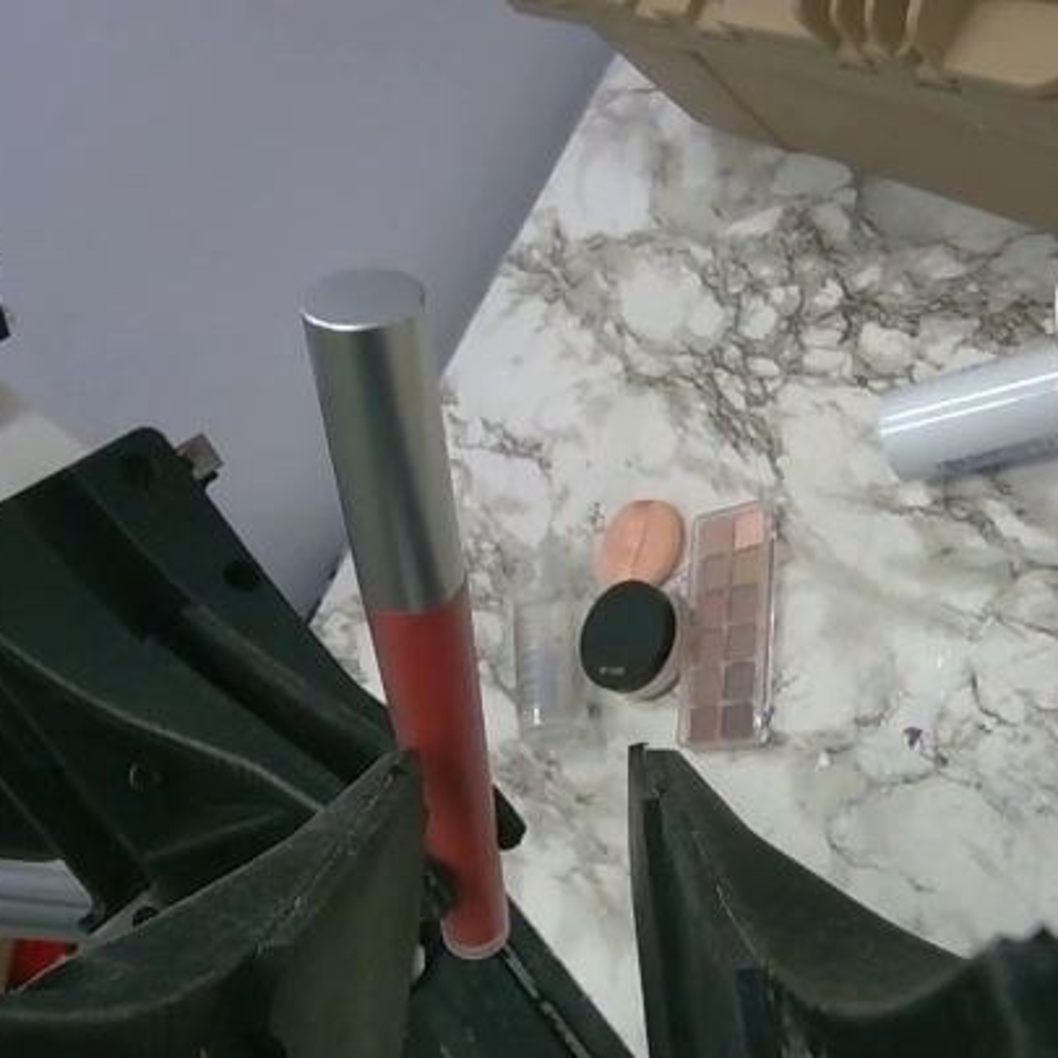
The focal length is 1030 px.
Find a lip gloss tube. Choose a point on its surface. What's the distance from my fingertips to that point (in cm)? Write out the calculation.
Where the fingertips would meet: at (533, 767), depth: about 14.9 cm
Lip gloss tube: at (366, 314), depth: about 10.5 cm
Forward = object depth - fingertip depth = 10.5 - 14.9 = -4.4 cm
Right of the fingertips: about -1.6 cm
Down from the fingertips: about -5.2 cm
Distance = sqrt(forward^2 + right^2 + down^2) = sqrt((-4.4)^2 + (-1.6)^2 + (-5.2)^2) = 7.0 cm
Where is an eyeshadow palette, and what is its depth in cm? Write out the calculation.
Pixel: (730, 566)
Opposite edges: (722, 745), (735, 508)
Size in pixels = sqrt((735 - 722)^2 + (745 - 508)^2) = 237 px
Real size: about 13.0 cm
Distance from the camera = focal length * real size / size in pixels = 1030 * 13.0 / 237 = 56.5 cm
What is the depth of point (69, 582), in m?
0.20
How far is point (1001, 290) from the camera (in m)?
0.48
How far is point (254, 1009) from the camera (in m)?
0.07
